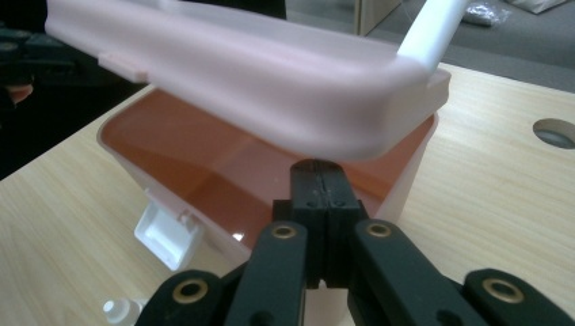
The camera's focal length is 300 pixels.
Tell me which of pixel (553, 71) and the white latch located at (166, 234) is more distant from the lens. Pixel (553, 71).
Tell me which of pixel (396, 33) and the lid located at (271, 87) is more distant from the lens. Pixel (396, 33).
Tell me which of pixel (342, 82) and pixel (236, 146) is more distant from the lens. Pixel (236, 146).
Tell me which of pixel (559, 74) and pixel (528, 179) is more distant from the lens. Pixel (559, 74).
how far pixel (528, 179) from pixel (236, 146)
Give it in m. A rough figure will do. 0.31 m.
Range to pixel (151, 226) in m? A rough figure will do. 0.19 m.
